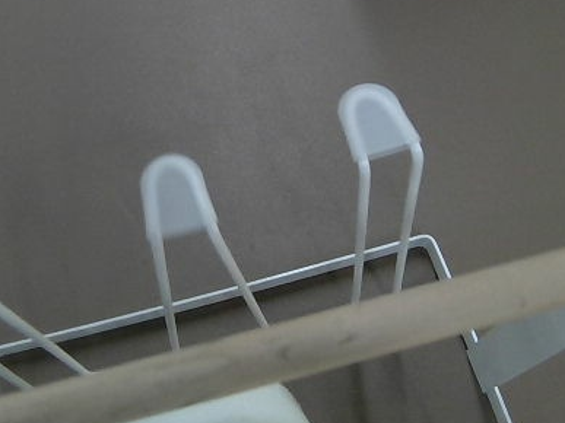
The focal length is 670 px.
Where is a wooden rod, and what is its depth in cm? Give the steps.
Position in the image: (340, 336)
Edge pixels: (192, 348), (205, 399)
Size in pixels = √((205 - 192)² + (399 - 348)²) = 53 px
True size ≈ 1.2 cm
Depth = focal length × true size / size in pixels = 670 × 1.2 / 53 = 15.2 cm
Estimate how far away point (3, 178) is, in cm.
38.1
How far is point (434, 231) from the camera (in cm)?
35.1
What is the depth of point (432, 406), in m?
0.31
